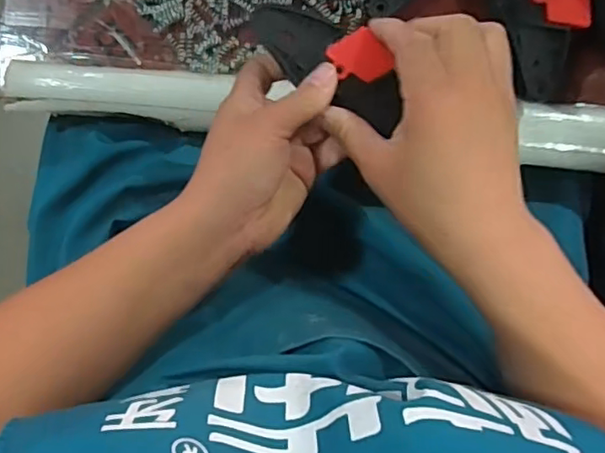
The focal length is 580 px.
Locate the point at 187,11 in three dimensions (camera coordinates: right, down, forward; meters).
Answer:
(-0.091, -0.166, 0.435)

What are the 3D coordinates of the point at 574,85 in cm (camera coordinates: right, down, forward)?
(18.9, -10.2, 46.7)

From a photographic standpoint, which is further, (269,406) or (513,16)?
(513,16)

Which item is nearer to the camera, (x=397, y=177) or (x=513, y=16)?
(x=397, y=177)

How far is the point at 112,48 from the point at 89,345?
0.250 m

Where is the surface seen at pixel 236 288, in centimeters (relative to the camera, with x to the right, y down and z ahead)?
(-4.7, 4.2, 38.6)

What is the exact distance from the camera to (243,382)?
0.244 m

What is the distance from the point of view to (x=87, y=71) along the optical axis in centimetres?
42.9

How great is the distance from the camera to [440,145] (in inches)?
12.32

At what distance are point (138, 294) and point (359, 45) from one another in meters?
0.191

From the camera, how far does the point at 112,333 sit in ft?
0.986

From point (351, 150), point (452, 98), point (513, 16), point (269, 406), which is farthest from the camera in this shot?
point (513, 16)

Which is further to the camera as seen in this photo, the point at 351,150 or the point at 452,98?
the point at 351,150

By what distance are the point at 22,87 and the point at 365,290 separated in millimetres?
308

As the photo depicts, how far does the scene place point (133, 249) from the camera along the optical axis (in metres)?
0.306

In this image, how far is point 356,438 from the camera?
0.674 ft

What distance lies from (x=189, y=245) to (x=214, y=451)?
0.125m

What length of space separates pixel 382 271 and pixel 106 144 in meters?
0.238

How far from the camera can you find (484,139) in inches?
12.20

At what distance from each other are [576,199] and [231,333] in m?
0.332

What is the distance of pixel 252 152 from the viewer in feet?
1.007

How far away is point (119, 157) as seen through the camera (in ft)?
1.466

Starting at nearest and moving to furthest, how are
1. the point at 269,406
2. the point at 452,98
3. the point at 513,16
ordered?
the point at 269,406 → the point at 452,98 → the point at 513,16
